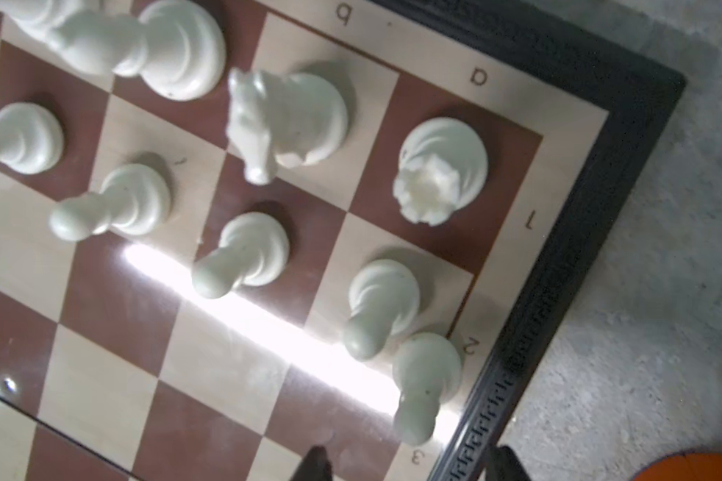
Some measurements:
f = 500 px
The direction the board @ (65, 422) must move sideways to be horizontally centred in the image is right.
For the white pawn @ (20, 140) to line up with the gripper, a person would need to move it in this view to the right.
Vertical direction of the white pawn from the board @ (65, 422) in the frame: up
